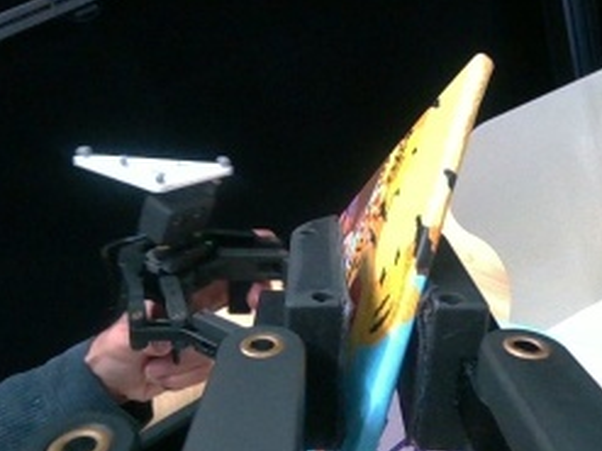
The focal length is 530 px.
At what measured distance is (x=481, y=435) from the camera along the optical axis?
0.073 metres

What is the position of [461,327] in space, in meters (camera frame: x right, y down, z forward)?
(0.024, 0.015, 0.078)

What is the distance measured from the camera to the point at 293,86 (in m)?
1.193

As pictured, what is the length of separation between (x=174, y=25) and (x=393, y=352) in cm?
112.3

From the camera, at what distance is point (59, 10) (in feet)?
3.339

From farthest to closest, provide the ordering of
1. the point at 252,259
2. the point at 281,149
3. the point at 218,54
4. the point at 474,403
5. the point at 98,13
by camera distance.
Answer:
the point at 281,149, the point at 218,54, the point at 98,13, the point at 252,259, the point at 474,403

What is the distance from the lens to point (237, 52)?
113.8 centimetres

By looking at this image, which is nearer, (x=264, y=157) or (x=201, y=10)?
(x=201, y=10)

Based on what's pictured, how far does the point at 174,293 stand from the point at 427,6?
117.2cm

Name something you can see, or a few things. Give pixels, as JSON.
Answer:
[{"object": "book", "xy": [405, 218]}]

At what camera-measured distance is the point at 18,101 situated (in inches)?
40.81

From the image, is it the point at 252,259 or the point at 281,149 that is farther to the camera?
the point at 281,149

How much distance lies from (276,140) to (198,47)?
25.5cm

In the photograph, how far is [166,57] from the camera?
3.599 feet

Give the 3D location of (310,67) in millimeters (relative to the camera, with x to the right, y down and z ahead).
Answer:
(23, -354, 1196)

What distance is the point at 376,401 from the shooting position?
0.081 meters

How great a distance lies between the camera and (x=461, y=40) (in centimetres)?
131.7

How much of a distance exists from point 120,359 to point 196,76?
87.4cm
